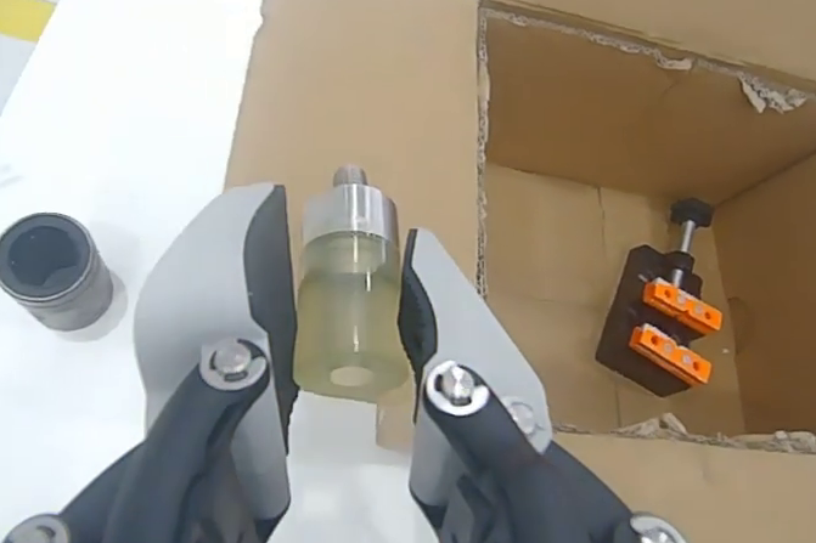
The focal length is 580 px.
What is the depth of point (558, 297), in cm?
45.2
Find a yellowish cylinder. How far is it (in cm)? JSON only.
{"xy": [349, 309], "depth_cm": 11.9}
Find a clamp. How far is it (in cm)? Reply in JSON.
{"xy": [662, 328], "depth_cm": 43.0}
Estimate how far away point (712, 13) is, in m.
0.341
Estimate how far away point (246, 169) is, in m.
0.212
